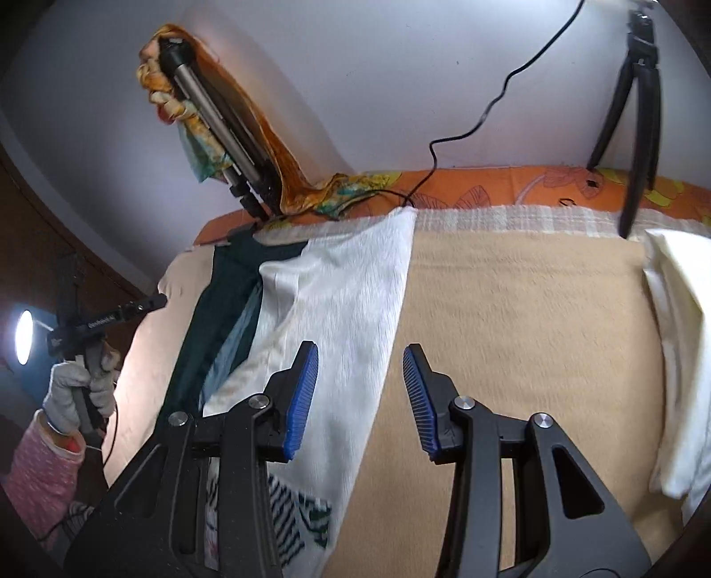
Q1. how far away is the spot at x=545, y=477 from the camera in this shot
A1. The camera is 0.041 m from the spot at x=545, y=477.

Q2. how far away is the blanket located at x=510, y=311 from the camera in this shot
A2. The camera is 0.166 m from the blanket located at x=510, y=311.

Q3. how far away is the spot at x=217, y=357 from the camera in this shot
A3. The camera is 0.258 m from the spot at x=217, y=357.

